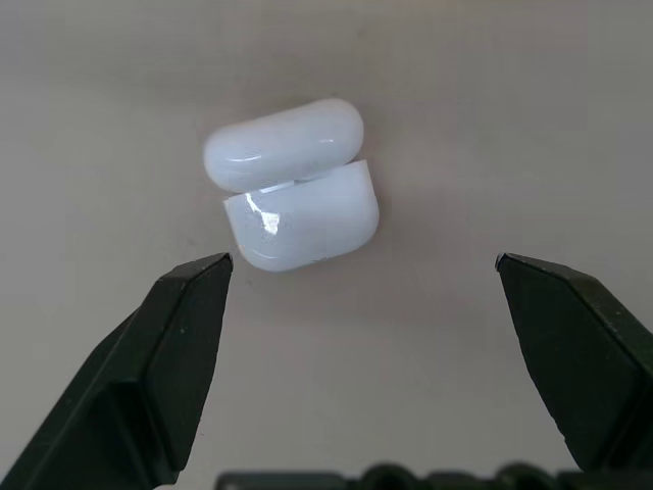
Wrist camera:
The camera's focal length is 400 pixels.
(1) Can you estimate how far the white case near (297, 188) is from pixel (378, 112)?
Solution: 0.041 m
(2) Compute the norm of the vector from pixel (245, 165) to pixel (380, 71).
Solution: 0.059 m
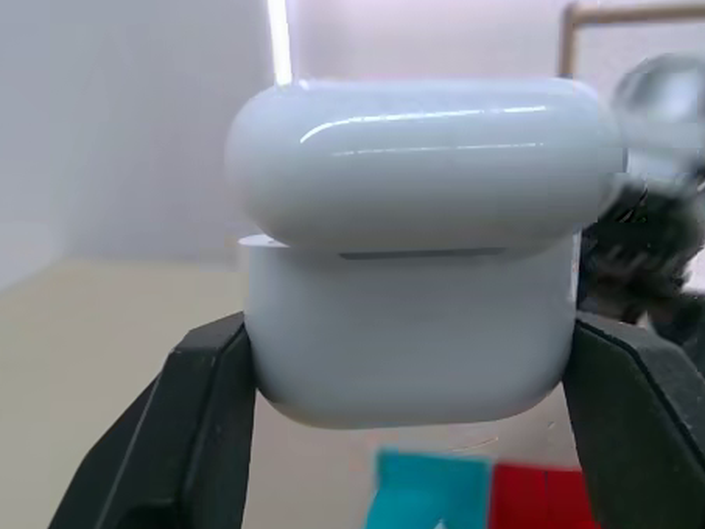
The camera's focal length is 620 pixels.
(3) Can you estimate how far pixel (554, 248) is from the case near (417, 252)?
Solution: 0.019 m
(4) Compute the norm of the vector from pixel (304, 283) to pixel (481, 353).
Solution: 0.027 m
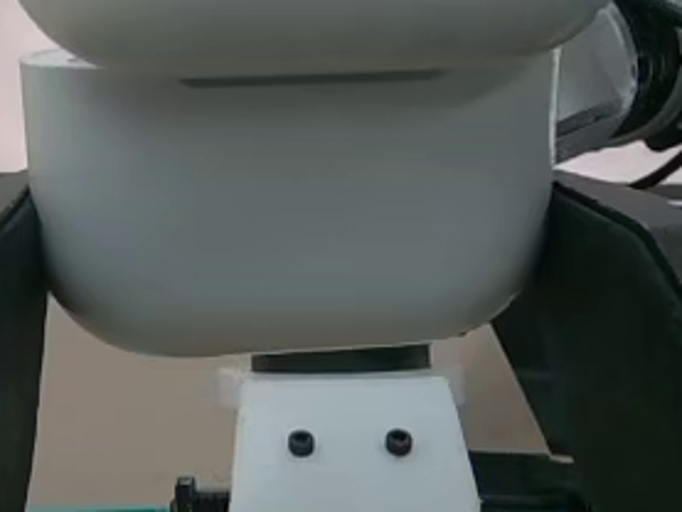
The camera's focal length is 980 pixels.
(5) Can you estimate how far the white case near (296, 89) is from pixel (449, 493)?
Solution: 0.133 m
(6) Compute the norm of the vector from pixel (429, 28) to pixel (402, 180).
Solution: 0.018 m
